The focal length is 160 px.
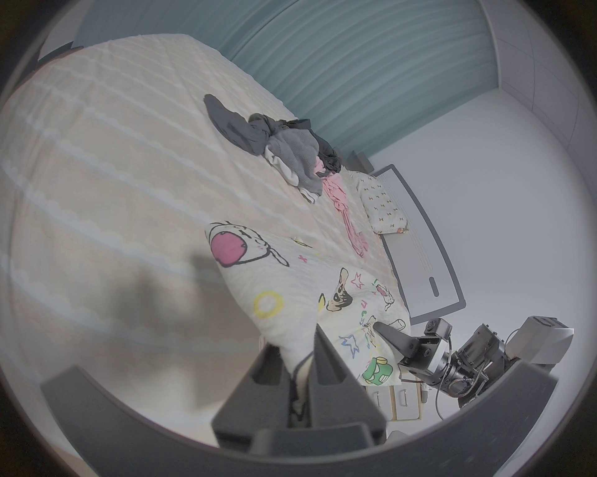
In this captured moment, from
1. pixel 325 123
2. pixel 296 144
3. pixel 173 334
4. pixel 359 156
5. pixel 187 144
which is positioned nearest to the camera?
pixel 173 334

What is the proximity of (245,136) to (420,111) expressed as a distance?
200.9 cm

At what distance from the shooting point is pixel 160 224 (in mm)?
149

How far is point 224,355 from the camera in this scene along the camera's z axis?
5.57 inches

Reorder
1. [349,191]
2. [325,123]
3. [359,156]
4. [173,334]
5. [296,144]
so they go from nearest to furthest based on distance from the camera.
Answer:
[173,334] → [296,144] → [349,191] → [325,123] → [359,156]

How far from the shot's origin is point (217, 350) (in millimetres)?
139

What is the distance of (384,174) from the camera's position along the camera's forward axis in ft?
4.929

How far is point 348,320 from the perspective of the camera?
12.8 cm

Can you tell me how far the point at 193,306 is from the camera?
0.473 ft

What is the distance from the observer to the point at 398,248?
1.211m

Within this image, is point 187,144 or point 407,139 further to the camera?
point 407,139

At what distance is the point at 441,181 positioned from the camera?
109.8 centimetres

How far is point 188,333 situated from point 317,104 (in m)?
1.656

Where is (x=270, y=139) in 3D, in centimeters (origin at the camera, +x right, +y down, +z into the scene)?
(-6.9, -25.7, 37.4)

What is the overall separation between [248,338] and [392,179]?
1.760 meters

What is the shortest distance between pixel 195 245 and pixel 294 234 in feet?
0.674

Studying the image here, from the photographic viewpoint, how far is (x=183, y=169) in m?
0.197

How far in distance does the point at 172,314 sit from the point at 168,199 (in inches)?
5.36

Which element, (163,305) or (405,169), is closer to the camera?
(163,305)

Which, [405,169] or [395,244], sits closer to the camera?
[395,244]

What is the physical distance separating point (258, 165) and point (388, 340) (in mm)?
419

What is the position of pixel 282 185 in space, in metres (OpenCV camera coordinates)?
(-0.039, -0.133, 0.393)

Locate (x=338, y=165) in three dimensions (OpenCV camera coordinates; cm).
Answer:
(18.2, -32.7, 67.0)
